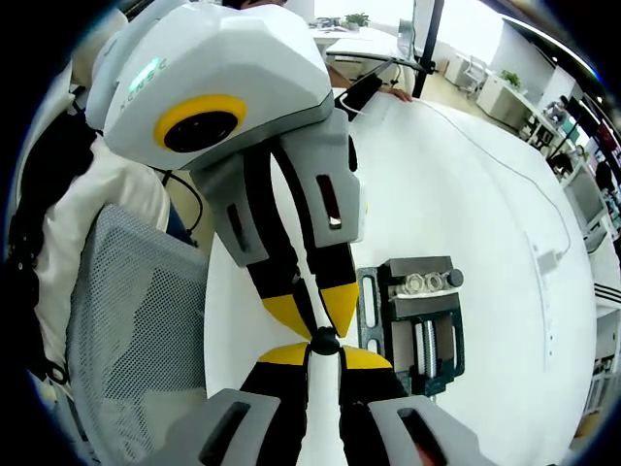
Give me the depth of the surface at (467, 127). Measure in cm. Approximately 39.9 centimeters.
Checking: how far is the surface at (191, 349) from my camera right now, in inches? Approximately 8.3 inches.
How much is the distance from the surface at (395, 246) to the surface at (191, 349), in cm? Approximately 30.4 centimeters.
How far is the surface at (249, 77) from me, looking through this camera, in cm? Approximately 3.3 centimeters.
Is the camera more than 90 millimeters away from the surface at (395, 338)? Yes.
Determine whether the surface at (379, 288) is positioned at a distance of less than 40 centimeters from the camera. Yes.
